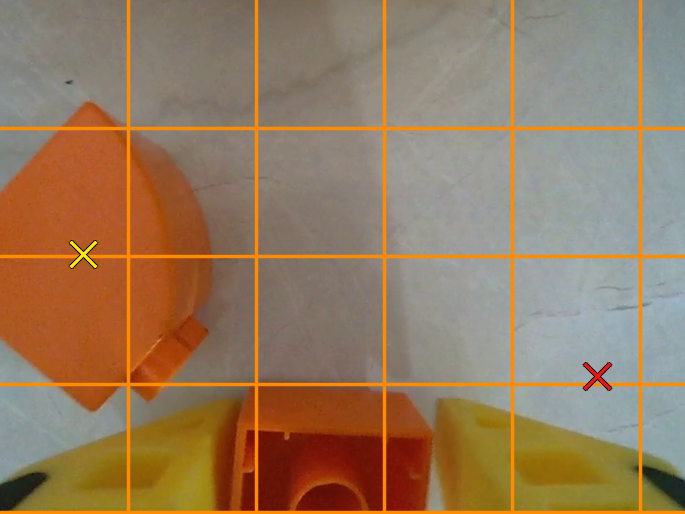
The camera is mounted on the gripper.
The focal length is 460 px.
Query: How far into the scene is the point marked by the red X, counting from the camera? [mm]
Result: 103 mm
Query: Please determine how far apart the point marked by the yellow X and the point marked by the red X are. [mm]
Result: 104 mm
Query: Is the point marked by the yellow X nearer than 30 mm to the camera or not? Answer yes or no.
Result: no
